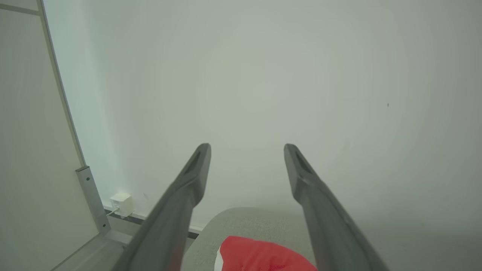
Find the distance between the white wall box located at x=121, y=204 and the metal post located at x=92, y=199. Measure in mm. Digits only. 113
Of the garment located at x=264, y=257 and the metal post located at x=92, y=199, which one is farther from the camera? metal post
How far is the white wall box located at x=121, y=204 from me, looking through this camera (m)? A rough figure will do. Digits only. 0.81
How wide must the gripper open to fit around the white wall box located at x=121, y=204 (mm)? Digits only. 96
